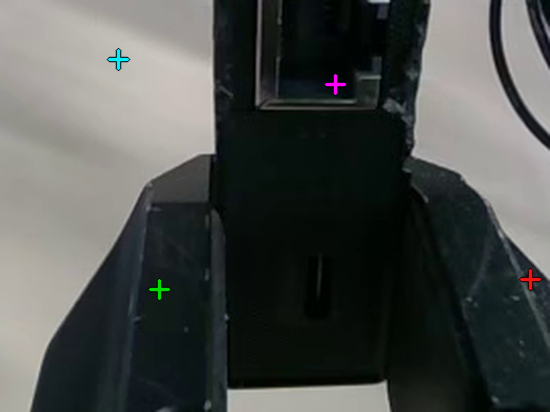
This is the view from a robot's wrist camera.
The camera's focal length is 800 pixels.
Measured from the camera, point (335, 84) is 8.3cm away.
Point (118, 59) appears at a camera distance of 36.0cm.
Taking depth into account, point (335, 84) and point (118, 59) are 29.3cm apart.
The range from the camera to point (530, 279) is 7.4cm.
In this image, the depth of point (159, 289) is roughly 6.9cm.
